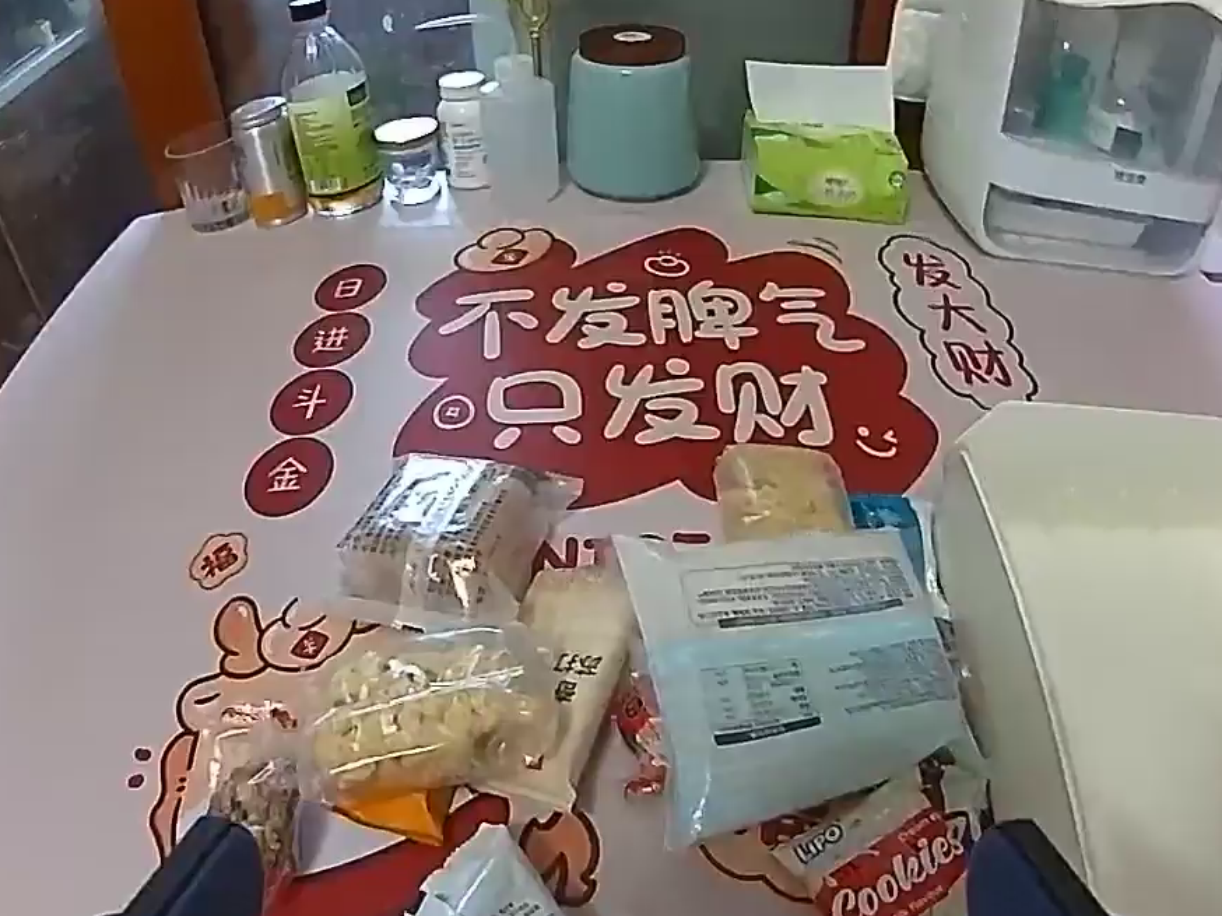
Operator: To correct an aim that landed on the teal canister at pixel column 629, row 126 when the white appliance at pixel column 1081, row 58 was the target, which way in the image should it move, left or right?
Robot: Right
Operator: If a laser pointer's dot moved from the teal canister at pixel column 629, row 126 to the white appliance at pixel column 1081, row 58 on a screen displaying this picture, would it travel right or left?
Robot: Right
